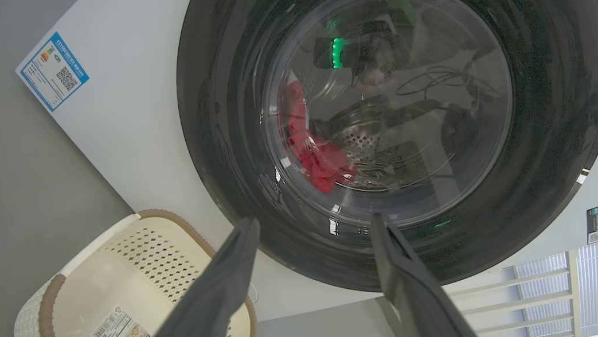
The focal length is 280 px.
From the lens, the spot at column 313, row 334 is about 853 mm away.
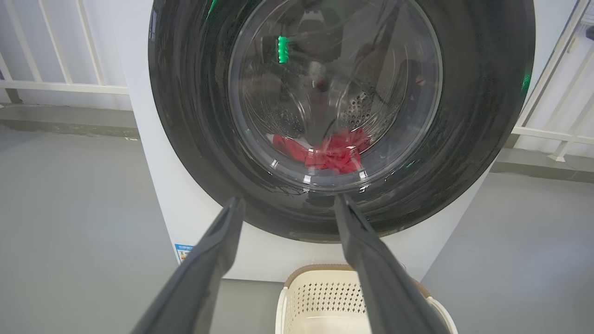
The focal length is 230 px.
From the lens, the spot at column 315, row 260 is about 485 mm away.
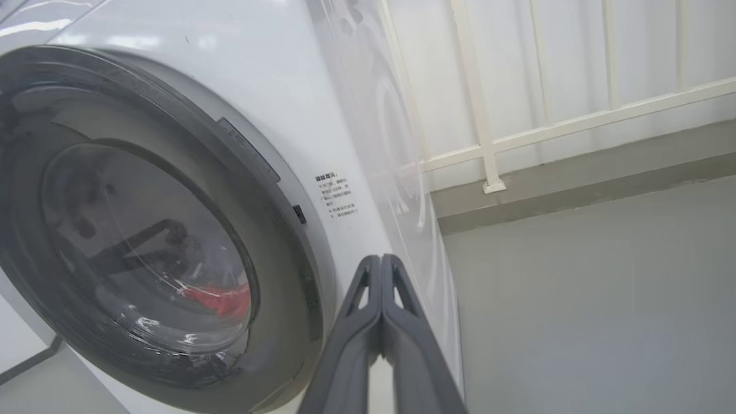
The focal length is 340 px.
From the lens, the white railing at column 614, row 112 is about 971 mm away.
